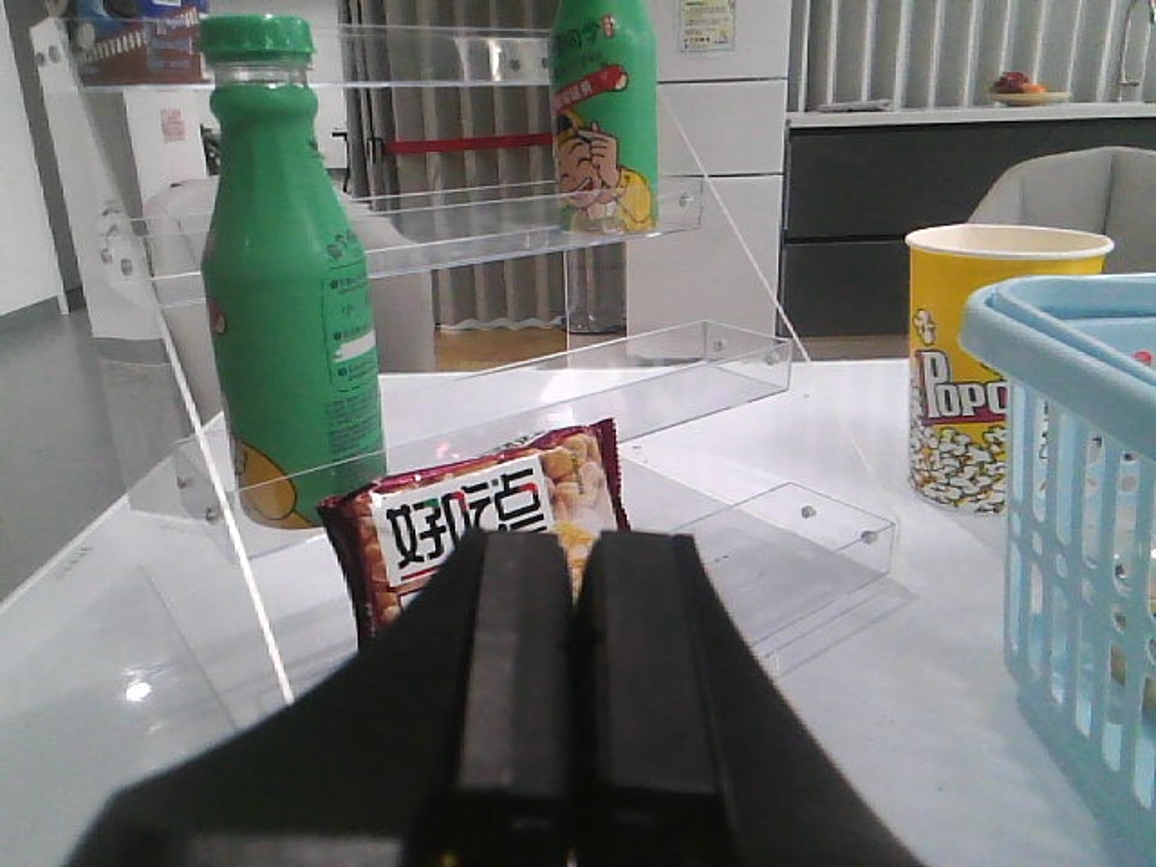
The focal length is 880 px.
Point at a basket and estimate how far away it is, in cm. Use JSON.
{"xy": [1086, 524], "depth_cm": 32.6}
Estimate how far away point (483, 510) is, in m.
0.373
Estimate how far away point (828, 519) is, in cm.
59.4
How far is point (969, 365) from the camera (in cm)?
56.1
